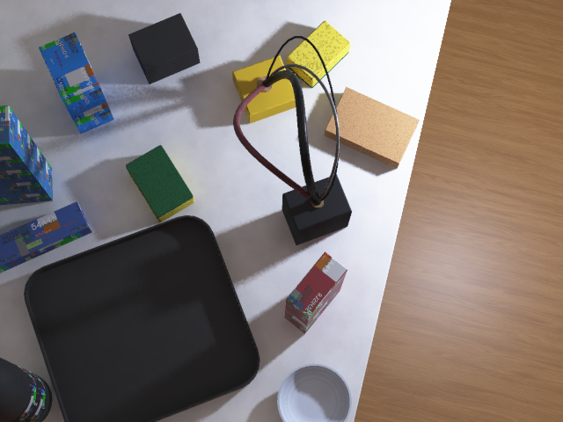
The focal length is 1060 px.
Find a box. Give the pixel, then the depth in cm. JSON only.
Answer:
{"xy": [315, 292], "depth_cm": 150.8}

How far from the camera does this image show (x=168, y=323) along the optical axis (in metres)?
1.666

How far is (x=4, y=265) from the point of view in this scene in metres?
1.662

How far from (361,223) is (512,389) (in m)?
0.761

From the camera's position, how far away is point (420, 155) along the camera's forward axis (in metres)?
2.403

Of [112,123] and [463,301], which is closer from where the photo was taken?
[112,123]

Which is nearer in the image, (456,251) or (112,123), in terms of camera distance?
(112,123)

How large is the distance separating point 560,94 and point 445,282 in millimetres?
526

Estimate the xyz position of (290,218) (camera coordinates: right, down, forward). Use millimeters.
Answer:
(14, 12, 1635)

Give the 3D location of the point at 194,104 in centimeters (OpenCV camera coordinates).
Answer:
(-14.5, -17.8, 176.3)

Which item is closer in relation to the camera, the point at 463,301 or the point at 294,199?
the point at 294,199

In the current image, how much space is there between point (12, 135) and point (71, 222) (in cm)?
25.2

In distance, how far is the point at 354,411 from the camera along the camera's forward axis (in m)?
1.638

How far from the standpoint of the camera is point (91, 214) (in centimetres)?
171.3

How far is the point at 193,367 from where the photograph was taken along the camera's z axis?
1.649m

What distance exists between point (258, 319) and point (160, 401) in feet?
0.648

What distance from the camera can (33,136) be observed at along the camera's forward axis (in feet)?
5.726

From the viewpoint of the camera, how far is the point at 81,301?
167.4 centimetres
